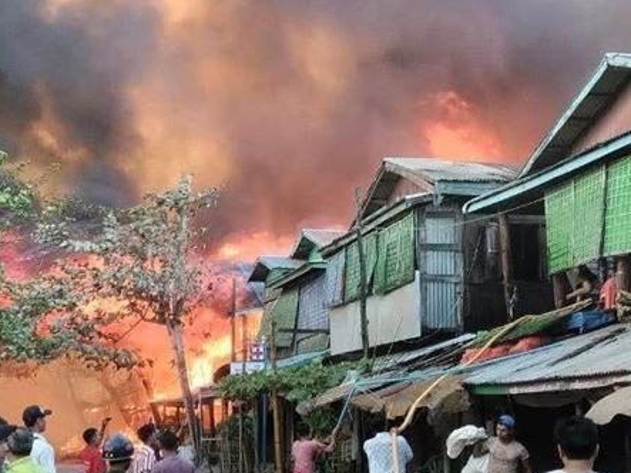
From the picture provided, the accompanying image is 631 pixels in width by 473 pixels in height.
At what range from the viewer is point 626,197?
13.0 meters

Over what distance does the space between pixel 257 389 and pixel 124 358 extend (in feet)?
29.0

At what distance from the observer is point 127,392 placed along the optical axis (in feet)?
153

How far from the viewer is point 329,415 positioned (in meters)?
17.4

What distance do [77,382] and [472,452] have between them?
38.9 meters

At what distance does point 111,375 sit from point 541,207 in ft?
113

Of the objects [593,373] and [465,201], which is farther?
[465,201]

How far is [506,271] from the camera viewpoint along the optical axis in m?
16.9

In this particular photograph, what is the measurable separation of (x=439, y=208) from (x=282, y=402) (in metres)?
9.28

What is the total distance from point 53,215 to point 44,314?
5.17m

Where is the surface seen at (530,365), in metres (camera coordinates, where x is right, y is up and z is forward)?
(2.59, -1.57, 11.46)

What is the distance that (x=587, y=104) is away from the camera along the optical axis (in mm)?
14991

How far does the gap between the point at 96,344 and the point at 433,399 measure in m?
16.8

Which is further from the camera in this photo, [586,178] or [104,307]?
[104,307]

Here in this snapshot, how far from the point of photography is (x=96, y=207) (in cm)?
3050

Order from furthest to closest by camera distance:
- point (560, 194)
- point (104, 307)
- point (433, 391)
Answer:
point (104, 307)
point (560, 194)
point (433, 391)

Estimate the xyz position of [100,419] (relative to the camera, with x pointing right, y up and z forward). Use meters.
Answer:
(-11.56, -9.87, 48.44)

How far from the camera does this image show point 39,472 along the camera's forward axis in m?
5.75

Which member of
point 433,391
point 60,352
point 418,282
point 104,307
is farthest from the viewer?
point 104,307

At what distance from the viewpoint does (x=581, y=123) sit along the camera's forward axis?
15.4m

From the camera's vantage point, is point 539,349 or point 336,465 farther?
point 336,465

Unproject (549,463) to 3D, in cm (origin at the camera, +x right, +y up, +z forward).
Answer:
(371, -364, 1510)

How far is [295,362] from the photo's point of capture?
25.0 metres
